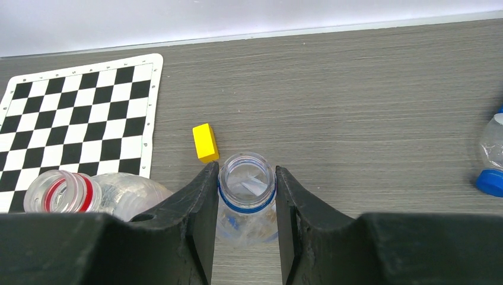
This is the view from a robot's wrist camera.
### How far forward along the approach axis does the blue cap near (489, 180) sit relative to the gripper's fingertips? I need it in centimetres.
~6.7 cm

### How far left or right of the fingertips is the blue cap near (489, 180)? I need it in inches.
10.5 in to the right

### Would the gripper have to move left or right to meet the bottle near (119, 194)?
left

